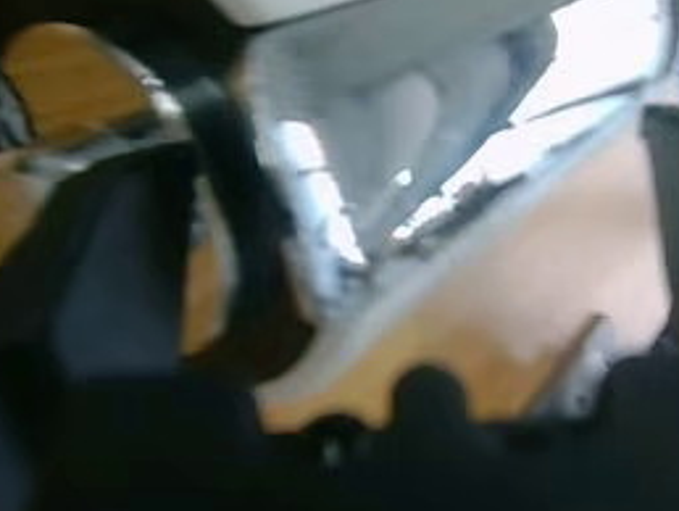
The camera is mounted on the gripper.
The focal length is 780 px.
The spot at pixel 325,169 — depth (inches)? About 5.1 in.
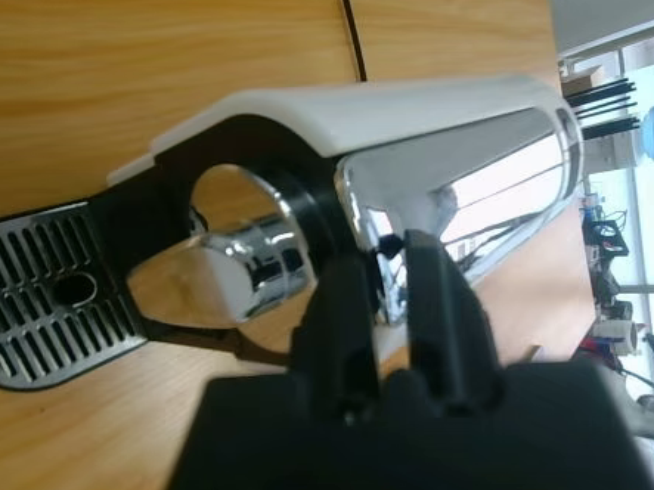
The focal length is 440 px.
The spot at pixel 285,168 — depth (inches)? About 5.2 in.
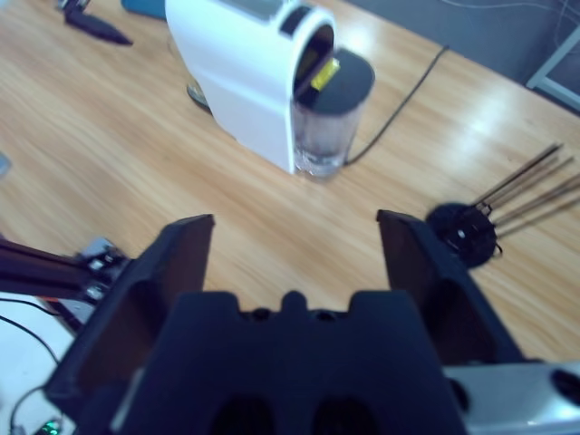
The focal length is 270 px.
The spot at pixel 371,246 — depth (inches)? About 16.9 in.
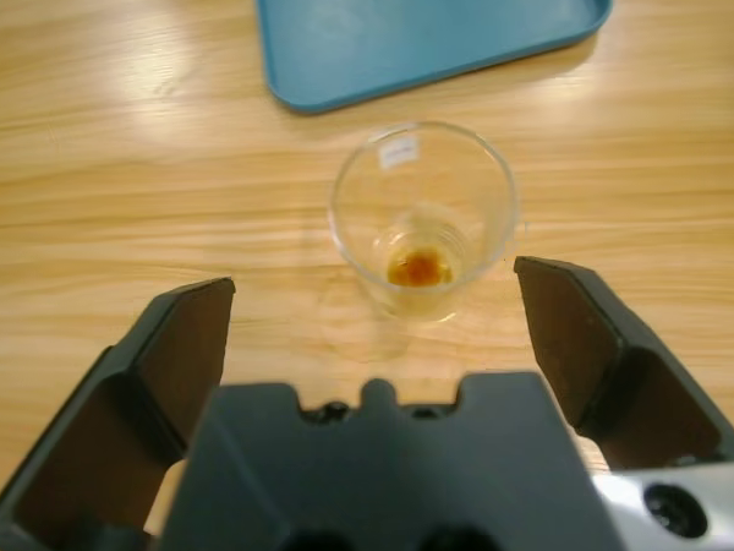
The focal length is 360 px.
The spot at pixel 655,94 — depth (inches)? About 9.0 in.
